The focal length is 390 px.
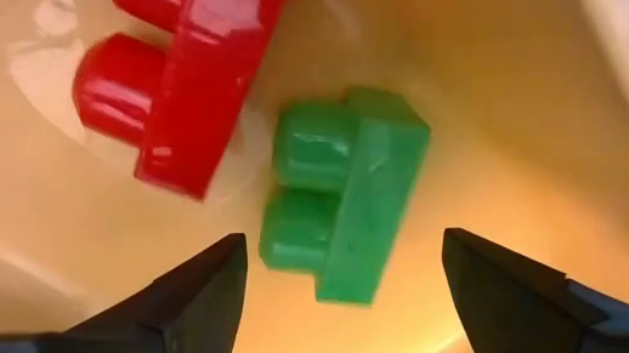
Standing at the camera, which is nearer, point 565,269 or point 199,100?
point 199,100

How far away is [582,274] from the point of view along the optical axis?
0.161m

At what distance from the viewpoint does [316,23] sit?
0.116m

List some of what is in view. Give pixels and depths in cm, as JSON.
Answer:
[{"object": "red studded brick", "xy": [182, 64], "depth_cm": 8.6}, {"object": "green studded brick", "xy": [345, 192], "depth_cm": 11.2}]

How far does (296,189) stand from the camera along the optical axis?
5.03 inches

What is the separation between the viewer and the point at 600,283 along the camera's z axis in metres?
0.151

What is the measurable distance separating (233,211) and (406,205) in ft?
0.212

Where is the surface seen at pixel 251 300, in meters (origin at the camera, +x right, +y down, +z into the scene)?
(-0.027, 0.054, 0.169)

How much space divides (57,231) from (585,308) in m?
0.155

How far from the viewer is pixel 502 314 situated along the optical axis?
7.8 cm

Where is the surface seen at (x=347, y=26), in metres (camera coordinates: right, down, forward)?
(0.010, -0.045, 0.118)

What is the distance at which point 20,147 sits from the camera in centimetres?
12.0

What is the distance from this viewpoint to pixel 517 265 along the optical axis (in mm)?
80

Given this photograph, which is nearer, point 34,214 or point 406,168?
point 406,168

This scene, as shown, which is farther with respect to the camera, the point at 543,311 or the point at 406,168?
the point at 406,168

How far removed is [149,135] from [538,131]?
5.30 inches

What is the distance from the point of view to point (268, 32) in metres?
0.085

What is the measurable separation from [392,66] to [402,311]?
11.9 cm
